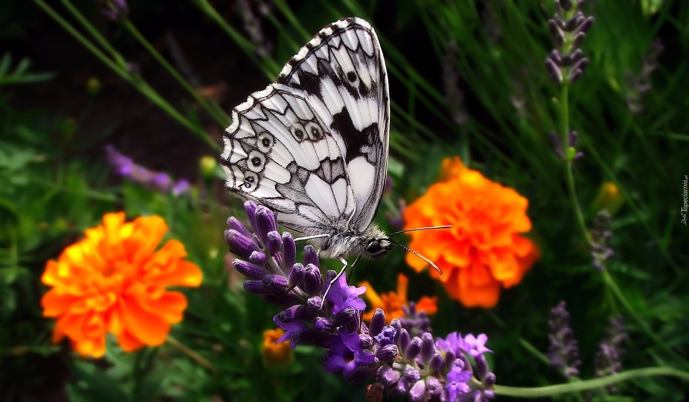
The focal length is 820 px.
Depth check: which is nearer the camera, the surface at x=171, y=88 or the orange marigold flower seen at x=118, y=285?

The orange marigold flower seen at x=118, y=285

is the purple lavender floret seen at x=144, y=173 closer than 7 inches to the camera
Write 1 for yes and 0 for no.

0

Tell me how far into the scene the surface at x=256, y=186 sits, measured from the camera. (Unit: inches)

Around 7.8 inches

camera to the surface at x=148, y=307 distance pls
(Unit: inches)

Around 8.7 inches

